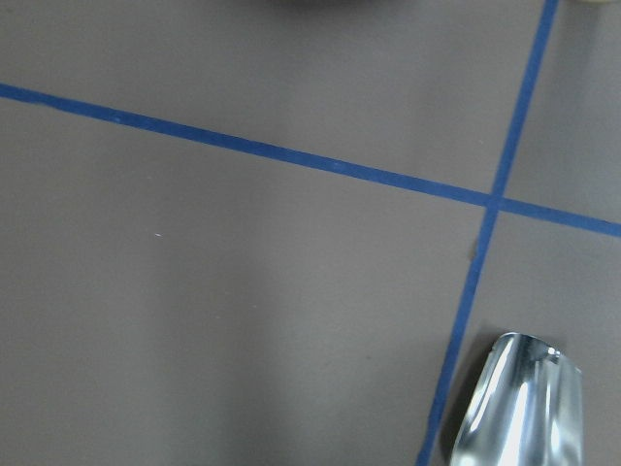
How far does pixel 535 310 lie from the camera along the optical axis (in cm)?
34.7

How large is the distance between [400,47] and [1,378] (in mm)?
396

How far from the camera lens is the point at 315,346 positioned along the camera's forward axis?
34.8 cm

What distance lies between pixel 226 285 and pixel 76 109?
17.1 cm

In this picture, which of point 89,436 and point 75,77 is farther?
point 89,436

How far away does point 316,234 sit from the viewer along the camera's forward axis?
340 millimetres

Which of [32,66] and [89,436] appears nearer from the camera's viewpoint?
[32,66]

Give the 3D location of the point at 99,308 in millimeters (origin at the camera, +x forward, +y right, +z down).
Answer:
(344, -163, 59)

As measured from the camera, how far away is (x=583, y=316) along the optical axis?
13.68 inches

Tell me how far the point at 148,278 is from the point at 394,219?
0.630ft

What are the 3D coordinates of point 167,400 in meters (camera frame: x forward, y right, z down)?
(0.352, -0.113, 0.132)

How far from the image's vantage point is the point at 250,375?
13.79 inches

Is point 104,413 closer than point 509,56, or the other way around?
point 509,56

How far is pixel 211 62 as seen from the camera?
1.074ft

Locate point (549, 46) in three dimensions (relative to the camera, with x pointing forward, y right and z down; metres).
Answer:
(0.328, 0.174, -0.136)

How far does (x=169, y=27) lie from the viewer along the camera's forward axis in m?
0.325

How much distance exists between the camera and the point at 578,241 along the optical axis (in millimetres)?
342

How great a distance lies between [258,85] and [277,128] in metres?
0.034

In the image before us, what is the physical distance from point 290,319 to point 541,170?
221 millimetres

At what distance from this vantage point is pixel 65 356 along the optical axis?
34.7cm

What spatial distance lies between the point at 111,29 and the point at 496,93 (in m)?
0.285
